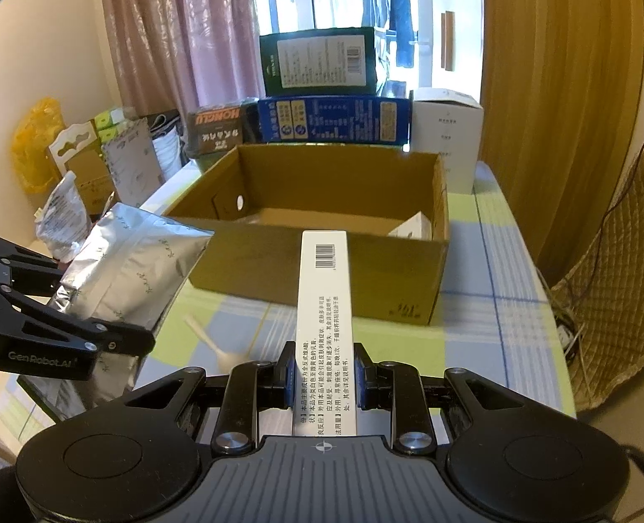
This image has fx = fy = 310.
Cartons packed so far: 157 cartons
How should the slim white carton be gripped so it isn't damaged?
Gently by its sides, without crushing it.
What depth would a depth sensor at the camera report for the medicine carton near (324, 312) (centimetres)? No need to be exact.
13cm
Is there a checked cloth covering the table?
Yes, the table is covered with a checked cloth.
Between the point at (101, 181) and the point at (267, 424), what's the distance (centimetres)? No need to be exact.
127cm
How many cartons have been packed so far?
So far, 157 cartons have been packed.
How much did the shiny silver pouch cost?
The photo can't tell us what the silver pouch cost.
Any idea how far the medicine carton near (324, 312) is from the point at (412, 102) (centimetres)? No need to be exact.
49cm
